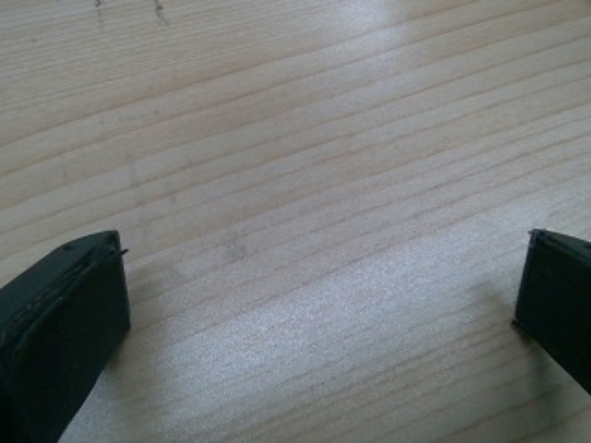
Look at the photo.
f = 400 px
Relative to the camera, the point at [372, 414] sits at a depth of 0.089 m.
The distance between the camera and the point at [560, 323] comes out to 0.077 m.
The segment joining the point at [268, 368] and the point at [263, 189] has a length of 0.048 m.
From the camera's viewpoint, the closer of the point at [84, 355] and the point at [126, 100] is the point at [84, 355].
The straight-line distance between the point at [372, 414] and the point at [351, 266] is 0.035 m.
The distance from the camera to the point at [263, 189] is 0.114 m.
